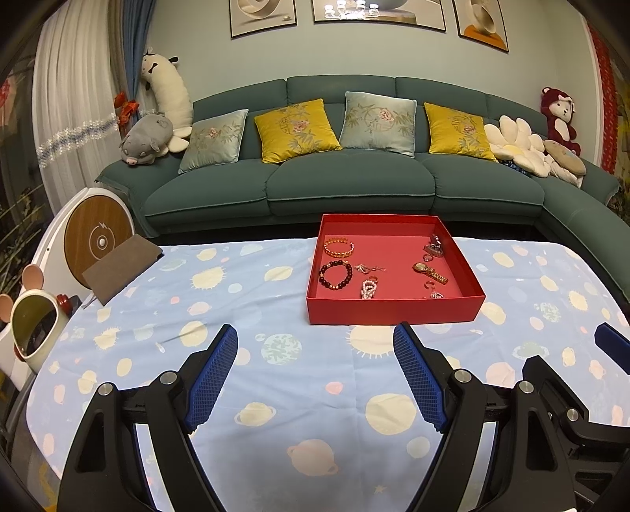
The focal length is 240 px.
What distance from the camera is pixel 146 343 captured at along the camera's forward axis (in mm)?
297

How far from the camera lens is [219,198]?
0.98 metres

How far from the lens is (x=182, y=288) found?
403 mm

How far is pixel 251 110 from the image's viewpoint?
1318 millimetres

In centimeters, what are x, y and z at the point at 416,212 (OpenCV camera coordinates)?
(43.3, -22.9, 98.2)

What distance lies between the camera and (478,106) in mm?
1140

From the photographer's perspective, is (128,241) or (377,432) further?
(128,241)

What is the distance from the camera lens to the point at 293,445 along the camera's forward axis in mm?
193

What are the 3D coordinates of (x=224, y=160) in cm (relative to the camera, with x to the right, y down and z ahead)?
(-51.7, -58.6, 121.1)

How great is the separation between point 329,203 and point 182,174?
2.963 feet

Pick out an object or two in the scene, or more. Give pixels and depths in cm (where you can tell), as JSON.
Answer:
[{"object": "orange bracelet", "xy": [338, 247]}, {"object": "gold watch", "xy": [428, 272], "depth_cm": 37.8}, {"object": "dark bead bracelet", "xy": [335, 275]}, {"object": "planet-print cloth", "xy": [275, 394], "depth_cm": 24.4}, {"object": "red tray", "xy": [393, 310], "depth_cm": 29.1}]

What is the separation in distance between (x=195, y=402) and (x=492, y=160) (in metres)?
1.53

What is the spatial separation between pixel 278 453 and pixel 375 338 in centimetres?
18.2

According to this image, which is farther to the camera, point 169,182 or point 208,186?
point 169,182

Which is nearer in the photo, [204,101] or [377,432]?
[377,432]

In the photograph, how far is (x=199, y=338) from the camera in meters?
0.31

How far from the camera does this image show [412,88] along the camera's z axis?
1176mm

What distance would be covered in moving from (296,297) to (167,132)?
55.78 inches
